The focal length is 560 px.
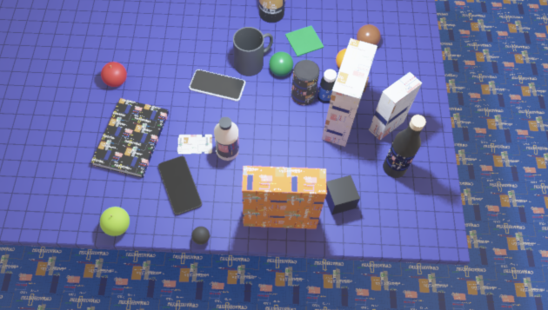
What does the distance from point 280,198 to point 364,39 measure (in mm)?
598

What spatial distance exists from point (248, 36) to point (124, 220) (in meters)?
0.589

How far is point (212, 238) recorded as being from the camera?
132.1 cm

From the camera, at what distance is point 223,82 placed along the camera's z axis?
1.514m

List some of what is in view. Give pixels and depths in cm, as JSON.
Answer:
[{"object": "ball", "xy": [281, 63], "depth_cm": 148.4}, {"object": "block", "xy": [341, 194], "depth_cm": 131.4}, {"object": "box", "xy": [394, 105], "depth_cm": 130.5}, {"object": "can", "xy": [304, 82], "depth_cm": 139.6}]

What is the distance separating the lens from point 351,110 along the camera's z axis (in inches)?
50.93

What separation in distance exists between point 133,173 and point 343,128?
52.9 centimetres

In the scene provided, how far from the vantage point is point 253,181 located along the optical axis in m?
1.158

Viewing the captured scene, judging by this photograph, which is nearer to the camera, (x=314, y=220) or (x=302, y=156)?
(x=314, y=220)

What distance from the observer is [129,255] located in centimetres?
208.6

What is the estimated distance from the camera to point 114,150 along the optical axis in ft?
4.582

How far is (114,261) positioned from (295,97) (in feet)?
3.414

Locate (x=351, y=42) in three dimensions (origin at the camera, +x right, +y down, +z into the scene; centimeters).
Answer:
(18.2, -26.3, 131.1)

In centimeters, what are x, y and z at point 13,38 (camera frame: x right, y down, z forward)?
(-74.0, -33.1, 156.8)

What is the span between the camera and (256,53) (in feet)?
4.765

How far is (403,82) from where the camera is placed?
132.2cm
